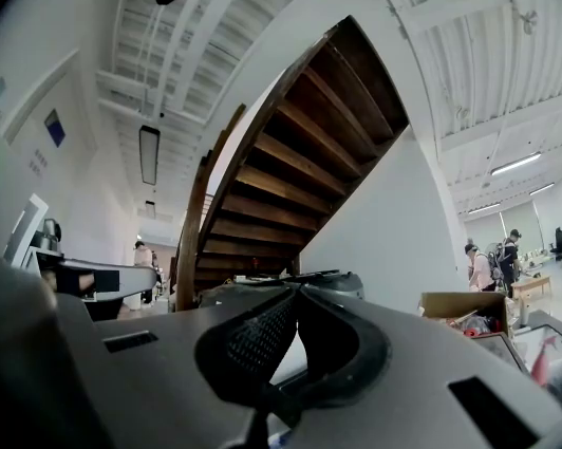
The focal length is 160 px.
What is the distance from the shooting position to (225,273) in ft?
6.934

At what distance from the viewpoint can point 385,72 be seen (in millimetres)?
829

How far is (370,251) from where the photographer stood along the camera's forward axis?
5.145ft

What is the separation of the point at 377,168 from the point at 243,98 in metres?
1.554

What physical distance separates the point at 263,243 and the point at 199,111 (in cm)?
174.3

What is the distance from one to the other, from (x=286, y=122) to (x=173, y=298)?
227.6 cm

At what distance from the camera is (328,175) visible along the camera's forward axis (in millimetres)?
1565

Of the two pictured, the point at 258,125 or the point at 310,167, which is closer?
the point at 258,125

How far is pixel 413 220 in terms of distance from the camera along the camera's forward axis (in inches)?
49.66

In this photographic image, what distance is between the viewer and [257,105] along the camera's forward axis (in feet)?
3.732

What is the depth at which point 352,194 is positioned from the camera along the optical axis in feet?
5.804

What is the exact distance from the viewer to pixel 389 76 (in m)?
0.792

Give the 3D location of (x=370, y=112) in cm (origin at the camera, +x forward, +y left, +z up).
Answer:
(113.2, -81.6, 102.9)

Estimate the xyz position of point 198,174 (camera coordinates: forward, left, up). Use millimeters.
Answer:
(1761, 997, 568)

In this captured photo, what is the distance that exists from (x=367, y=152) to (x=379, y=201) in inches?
21.72

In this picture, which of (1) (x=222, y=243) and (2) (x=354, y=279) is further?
(1) (x=222, y=243)

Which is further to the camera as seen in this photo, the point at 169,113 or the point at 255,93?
the point at 169,113

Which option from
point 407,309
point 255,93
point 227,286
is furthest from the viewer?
point 407,309

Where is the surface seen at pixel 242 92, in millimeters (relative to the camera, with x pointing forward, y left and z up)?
(1031, 337, 1044)

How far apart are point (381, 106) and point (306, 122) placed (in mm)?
894

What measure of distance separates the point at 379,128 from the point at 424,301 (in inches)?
63.44

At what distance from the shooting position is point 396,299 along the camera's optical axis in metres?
1.305

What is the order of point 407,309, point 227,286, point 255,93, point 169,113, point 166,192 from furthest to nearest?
1. point 166,192
2. point 169,113
3. point 407,309
4. point 255,93
5. point 227,286
